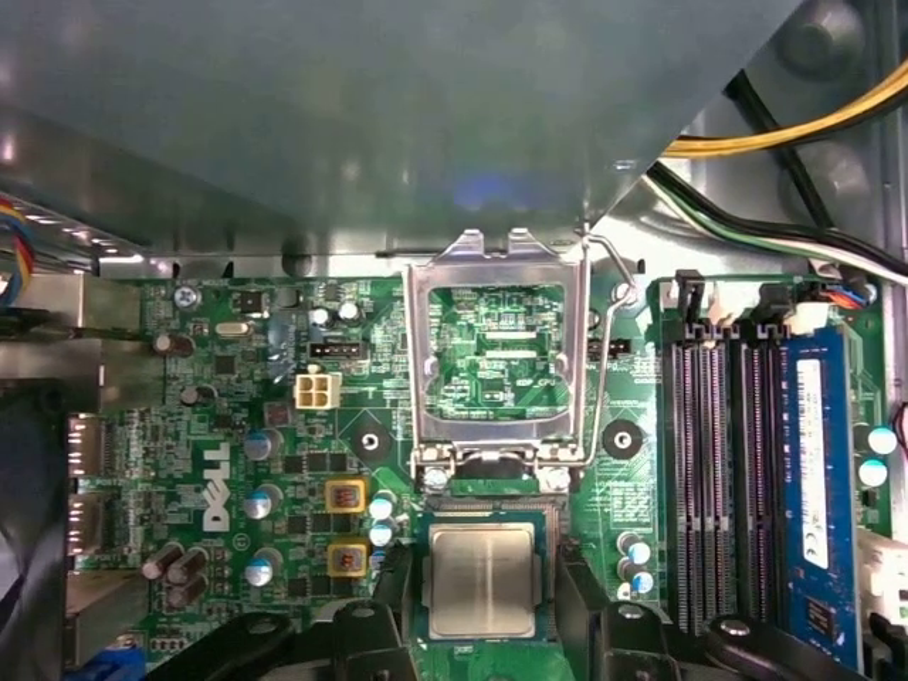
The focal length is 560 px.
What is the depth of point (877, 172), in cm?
18.1
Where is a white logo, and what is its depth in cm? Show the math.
Pixel: (216, 493)
Edge pixels: (216, 450), (216, 531)
Size in pixels = 531 − 450 = 81 px
Actual size ≈ 2.4 cm
Depth = focal length × actual size ÷ size in pixels = 560 × 2.4 ÷ 81 = 16.6 cm
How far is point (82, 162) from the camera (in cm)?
10.1
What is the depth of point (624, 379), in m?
0.170
